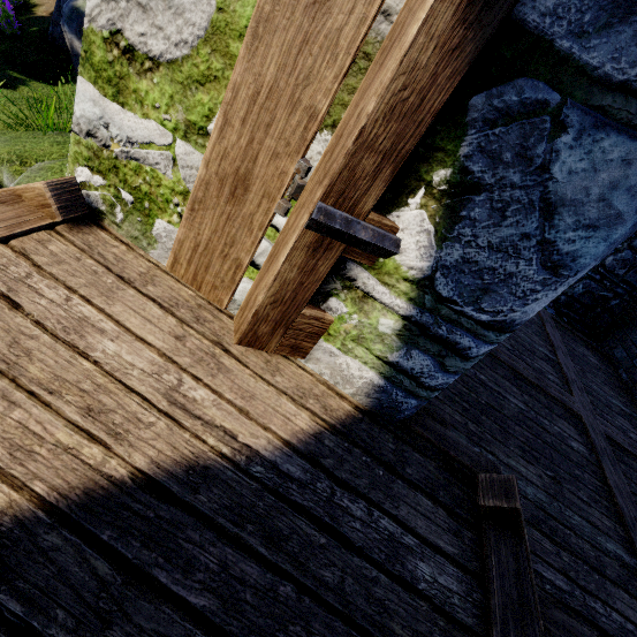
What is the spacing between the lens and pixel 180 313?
187cm

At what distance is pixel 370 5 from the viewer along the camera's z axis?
1208mm

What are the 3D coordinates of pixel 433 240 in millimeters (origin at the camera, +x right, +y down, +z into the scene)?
(477, -330, 1538)

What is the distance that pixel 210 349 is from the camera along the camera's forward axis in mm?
1816

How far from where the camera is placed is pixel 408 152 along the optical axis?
1.31 meters

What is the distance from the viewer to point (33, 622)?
37.1 inches

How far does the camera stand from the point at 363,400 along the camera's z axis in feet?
6.83

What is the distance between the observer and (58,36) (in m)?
6.33

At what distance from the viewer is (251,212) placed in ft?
5.62

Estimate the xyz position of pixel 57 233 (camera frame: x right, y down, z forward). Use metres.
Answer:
(-1.35, -0.44, 1.84)

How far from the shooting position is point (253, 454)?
156cm

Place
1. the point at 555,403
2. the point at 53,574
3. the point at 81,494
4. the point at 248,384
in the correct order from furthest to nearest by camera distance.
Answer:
the point at 555,403 > the point at 248,384 > the point at 81,494 > the point at 53,574

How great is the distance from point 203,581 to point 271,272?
1.14 m

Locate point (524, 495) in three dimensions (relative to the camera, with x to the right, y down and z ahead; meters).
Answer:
(1.70, 1.46, 3.17)

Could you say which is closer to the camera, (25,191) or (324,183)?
(324,183)

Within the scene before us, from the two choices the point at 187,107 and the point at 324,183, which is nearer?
the point at 324,183

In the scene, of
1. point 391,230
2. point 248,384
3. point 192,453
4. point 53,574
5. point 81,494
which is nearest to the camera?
point 53,574

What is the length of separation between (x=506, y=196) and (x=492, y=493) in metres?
1.50

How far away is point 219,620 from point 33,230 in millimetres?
1821

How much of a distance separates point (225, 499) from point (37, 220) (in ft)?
5.27

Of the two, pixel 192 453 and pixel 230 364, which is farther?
pixel 230 364

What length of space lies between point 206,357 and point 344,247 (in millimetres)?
844

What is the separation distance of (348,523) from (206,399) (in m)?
0.79
